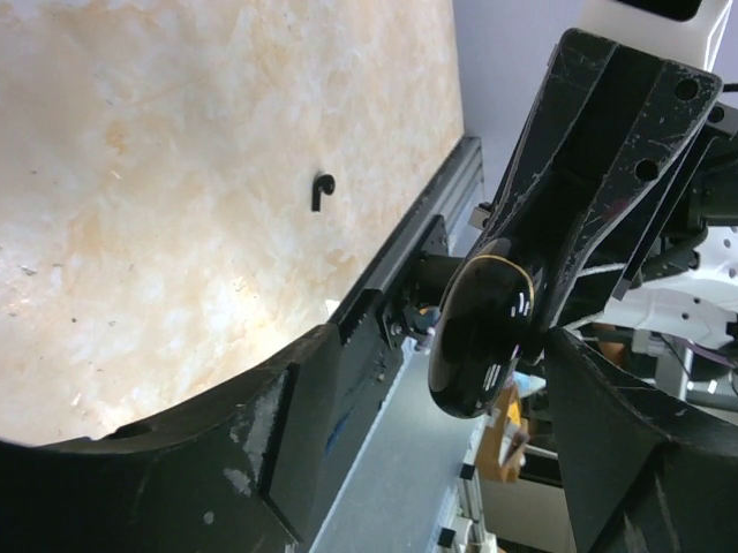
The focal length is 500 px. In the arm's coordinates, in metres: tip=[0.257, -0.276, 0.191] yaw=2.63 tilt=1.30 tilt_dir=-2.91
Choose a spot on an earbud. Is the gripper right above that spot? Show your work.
Earbud: pixel (498, 282)
Going straight down, the gripper lands at: (46, 297)
Offset right in the picture: about -0.007 m (measured in the arm's xy plane; from this camera angle, the point appears right of the landing spot)
Offset up in the picture: about 0.020 m
Picture right, in the arm's axes = (cos(yaw), sin(yaw)) = (cos(2.63), sin(2.63)) = (-0.872, 0.490)
Picture up, in the arm's axes = (-sin(yaw), cos(yaw)) = (-0.490, -0.872)
Move = offset right * picture right + offset up * picture up = -0.007 * (-0.872, 0.490) + 0.020 * (-0.490, -0.872) = (-0.004, -0.021) m
Target = tip + move = (0.257, -0.276) + (-0.004, -0.021) = (0.253, -0.297) m
Length of the move = sqrt((-0.004)^2 + (-0.021)^2) = 0.021 m
Lined up (within 0.02 m)? 0.021 >= 0.02, so no
